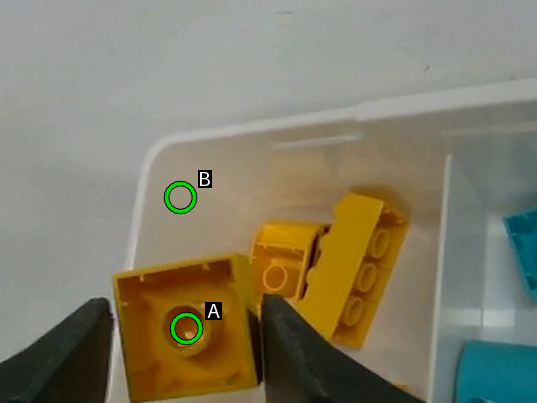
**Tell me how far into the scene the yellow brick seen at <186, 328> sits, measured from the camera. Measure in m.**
Roughly 0.138 metres.

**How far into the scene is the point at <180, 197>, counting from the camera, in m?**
Roughly 0.262 metres from the viewpoint.

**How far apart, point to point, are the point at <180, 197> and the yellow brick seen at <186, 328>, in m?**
It's about 0.129 metres.

